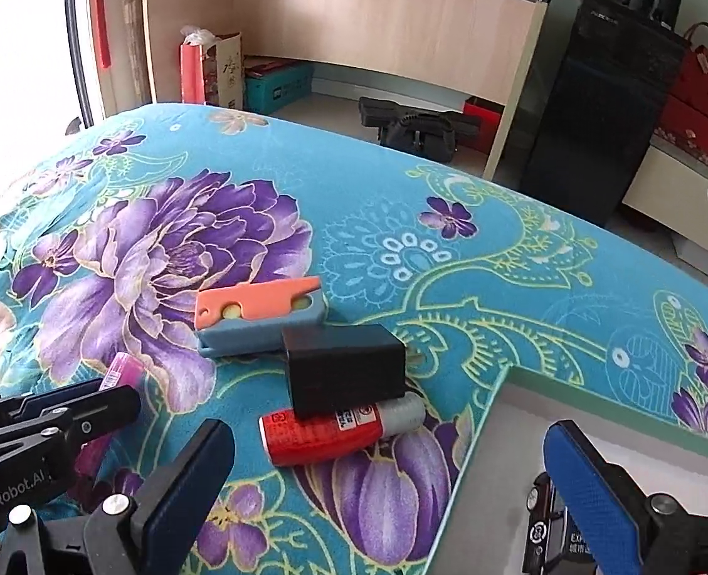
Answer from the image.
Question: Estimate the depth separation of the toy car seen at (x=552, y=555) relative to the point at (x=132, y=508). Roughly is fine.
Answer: ~5 cm

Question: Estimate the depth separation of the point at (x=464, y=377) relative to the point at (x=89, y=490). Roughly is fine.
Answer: ~7 cm

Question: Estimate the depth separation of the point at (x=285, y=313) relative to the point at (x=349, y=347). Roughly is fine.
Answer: ~4 cm

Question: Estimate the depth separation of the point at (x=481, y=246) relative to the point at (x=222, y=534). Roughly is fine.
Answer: ~13 cm

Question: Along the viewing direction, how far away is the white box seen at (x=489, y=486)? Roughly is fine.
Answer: ~15 cm

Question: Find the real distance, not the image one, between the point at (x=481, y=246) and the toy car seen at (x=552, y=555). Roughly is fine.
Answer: ~20 cm

